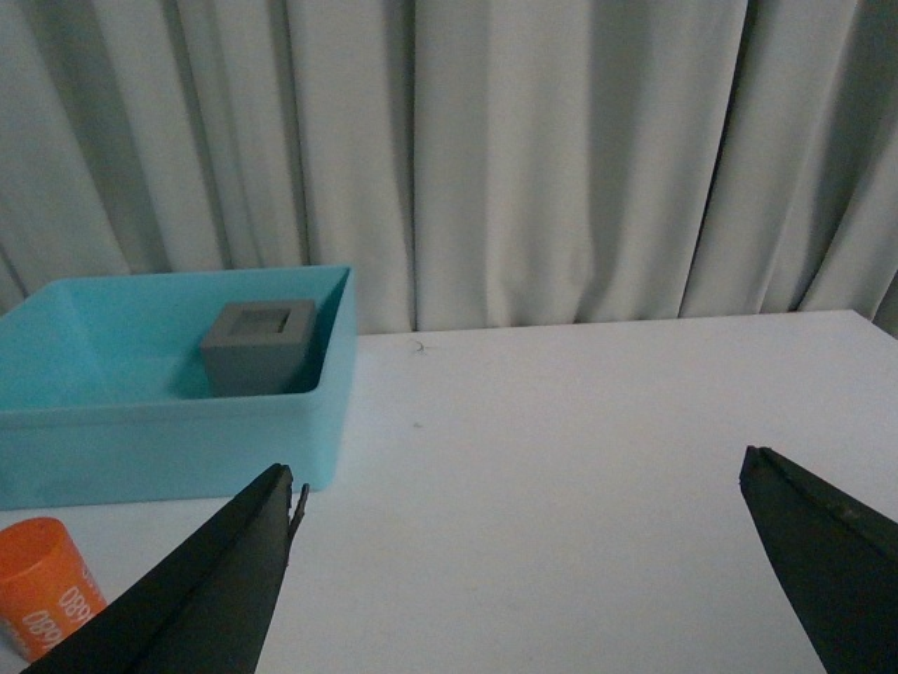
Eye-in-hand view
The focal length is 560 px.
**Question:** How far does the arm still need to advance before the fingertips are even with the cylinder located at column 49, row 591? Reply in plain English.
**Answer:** The cylinder located at column 49, row 591 is 125 millimetres ahead.

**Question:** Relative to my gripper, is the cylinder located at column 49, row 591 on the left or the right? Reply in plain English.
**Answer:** Left, judging by the image.

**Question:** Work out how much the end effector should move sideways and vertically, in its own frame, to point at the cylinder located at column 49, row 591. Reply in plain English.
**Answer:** Move 235 millimetres left and 209 millimetres down.

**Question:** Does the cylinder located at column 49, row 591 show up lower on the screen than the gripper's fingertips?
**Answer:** Yes.

